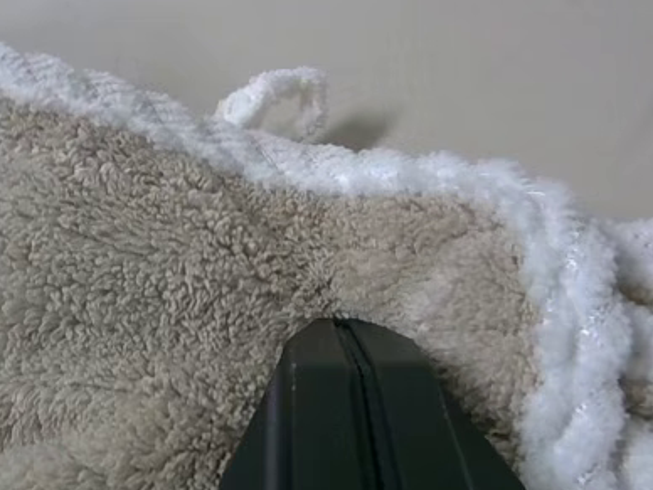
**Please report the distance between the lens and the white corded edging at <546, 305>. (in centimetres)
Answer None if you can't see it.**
9.0 centimetres.

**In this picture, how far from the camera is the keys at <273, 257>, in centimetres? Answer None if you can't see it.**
None

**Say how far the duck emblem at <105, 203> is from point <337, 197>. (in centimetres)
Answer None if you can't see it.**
None

